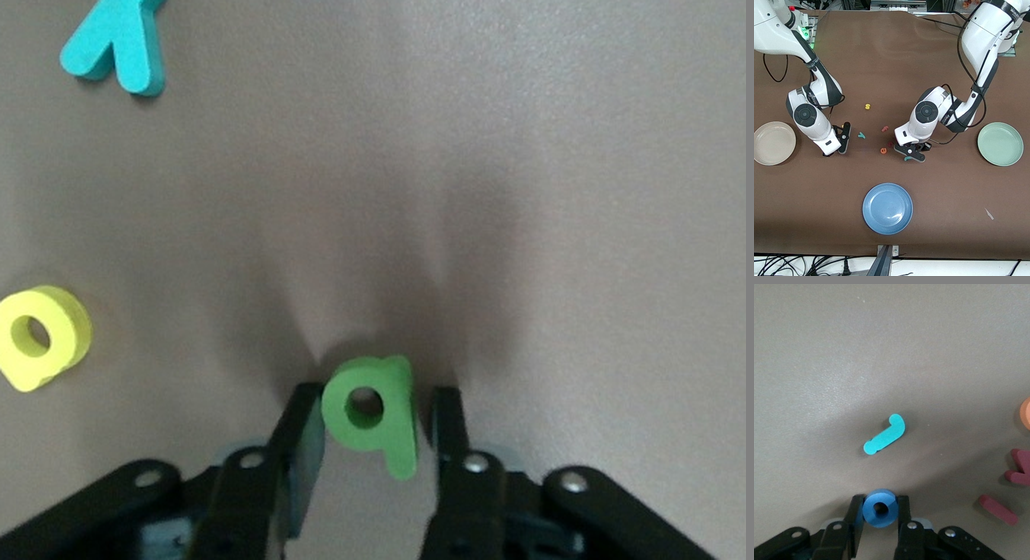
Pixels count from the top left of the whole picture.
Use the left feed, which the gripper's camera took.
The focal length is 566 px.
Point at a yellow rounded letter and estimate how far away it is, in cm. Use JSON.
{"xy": [33, 336], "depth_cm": 15.8}
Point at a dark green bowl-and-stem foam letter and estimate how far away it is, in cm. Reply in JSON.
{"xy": [371, 412], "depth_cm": 15.8}
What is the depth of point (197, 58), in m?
0.149
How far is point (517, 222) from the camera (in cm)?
15.2
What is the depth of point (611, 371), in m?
0.156
